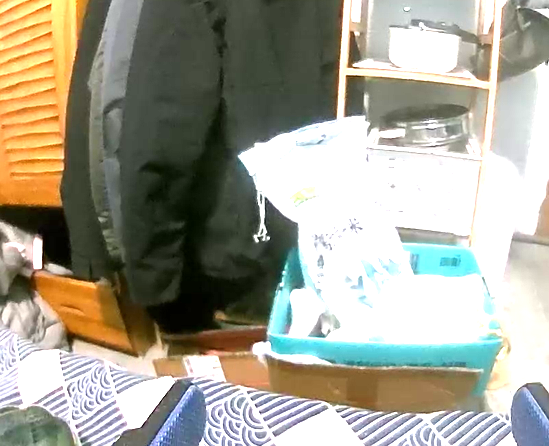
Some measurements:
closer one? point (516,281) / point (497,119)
Point (497,119).
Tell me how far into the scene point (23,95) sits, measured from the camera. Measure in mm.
842mm.
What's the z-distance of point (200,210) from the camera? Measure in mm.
775mm.
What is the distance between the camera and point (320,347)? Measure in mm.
590mm.
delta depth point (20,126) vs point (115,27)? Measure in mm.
220mm.
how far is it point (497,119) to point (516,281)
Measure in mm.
639mm.
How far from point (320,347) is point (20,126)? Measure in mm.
863mm.
